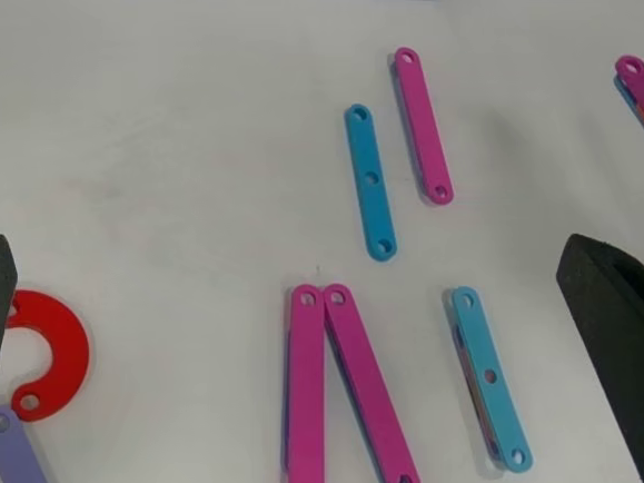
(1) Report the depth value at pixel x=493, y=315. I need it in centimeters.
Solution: Around 48.7 centimeters.
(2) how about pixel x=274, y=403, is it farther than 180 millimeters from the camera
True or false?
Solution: True.
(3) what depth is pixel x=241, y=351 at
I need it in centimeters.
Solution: Around 40.0 centimeters.
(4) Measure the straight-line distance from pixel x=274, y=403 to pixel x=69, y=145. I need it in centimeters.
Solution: Around 19.2 centimeters.
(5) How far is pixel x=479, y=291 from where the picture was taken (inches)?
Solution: Around 19.4 inches.
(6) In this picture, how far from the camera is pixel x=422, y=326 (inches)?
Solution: Around 18.1 inches.
